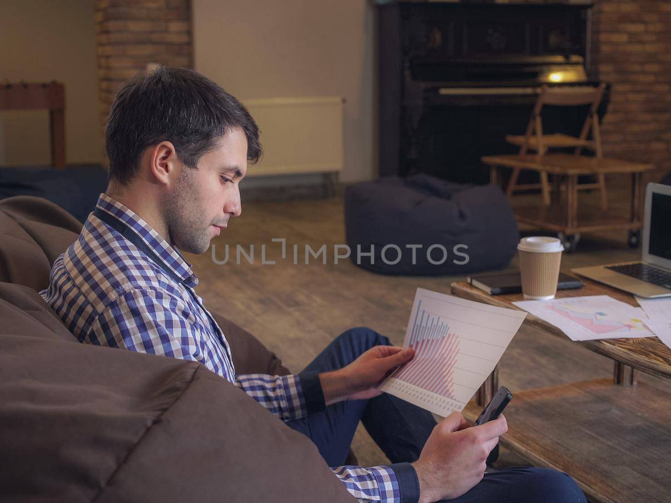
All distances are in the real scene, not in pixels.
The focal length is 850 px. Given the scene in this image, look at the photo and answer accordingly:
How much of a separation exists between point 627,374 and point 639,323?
63 centimetres

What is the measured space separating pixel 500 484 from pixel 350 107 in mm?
5594

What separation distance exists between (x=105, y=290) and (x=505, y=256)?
3160 mm

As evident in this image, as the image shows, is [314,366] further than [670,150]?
No

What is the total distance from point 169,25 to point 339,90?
137 cm

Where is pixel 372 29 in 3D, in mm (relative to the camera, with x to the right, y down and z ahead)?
(285, -1703, 6511)

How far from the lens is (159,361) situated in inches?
36.8

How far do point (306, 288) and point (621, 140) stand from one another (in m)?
4.26

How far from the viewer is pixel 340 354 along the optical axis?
1.73 m

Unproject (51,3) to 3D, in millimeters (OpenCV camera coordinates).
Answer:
(-2722, -2379, 8126)

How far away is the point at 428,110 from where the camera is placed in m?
6.18

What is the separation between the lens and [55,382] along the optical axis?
852 millimetres

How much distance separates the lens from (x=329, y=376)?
154 centimetres

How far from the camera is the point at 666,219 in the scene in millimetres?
2064

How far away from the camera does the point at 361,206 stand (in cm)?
418

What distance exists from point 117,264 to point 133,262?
2cm

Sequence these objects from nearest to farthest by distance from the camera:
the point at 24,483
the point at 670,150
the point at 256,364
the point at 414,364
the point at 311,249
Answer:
1. the point at 24,483
2. the point at 414,364
3. the point at 256,364
4. the point at 311,249
5. the point at 670,150

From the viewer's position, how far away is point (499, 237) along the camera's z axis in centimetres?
407

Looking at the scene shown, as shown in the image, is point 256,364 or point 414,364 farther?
point 256,364

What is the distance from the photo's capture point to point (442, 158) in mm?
6400

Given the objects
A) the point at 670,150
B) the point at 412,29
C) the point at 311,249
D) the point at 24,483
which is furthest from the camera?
the point at 670,150

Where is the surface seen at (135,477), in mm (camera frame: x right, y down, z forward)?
(-180, 204, 764)

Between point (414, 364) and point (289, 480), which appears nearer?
point (289, 480)
